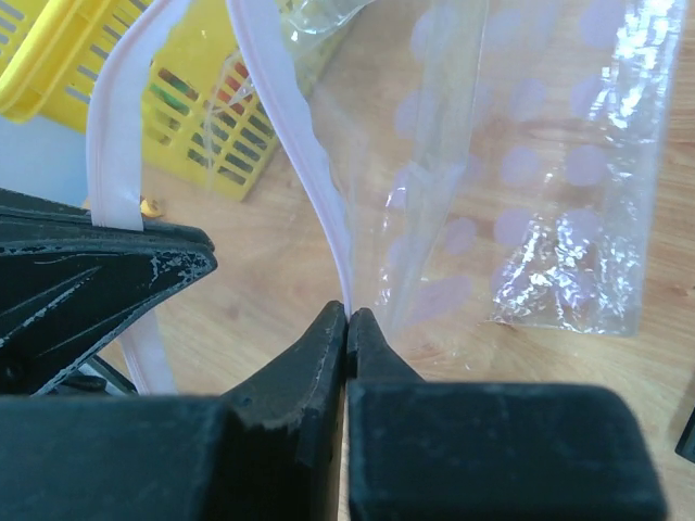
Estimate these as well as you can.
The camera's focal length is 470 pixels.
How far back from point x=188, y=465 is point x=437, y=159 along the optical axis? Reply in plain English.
That's about 14.6 inches.
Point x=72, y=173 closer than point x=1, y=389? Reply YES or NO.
NO
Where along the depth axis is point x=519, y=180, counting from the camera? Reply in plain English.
Maybe 14.4 inches.
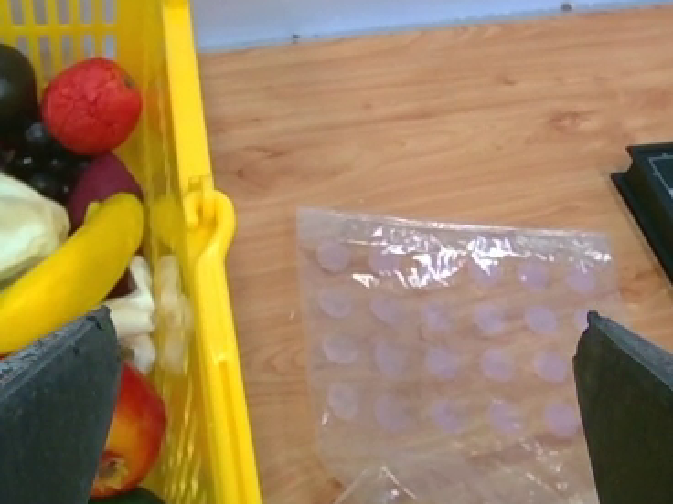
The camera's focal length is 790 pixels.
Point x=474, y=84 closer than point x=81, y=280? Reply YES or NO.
NO
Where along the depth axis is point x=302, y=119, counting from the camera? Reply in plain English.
Maybe 27.5 inches.
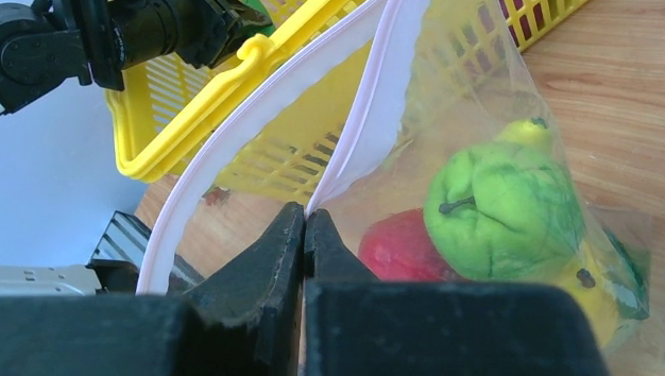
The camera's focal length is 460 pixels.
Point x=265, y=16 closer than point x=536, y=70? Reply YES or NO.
NO
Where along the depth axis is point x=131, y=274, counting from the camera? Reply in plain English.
Maybe 20.4 inches.
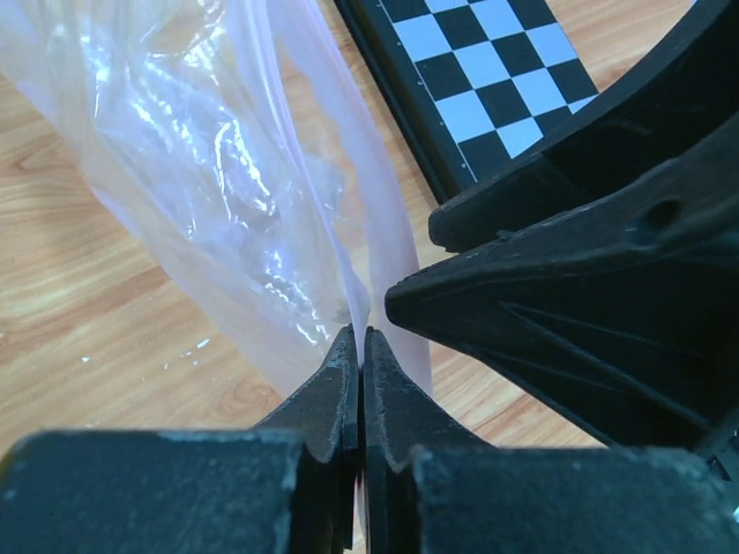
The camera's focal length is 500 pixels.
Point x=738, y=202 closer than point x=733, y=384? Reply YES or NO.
YES
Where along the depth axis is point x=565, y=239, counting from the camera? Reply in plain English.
Maybe 3.6 inches.
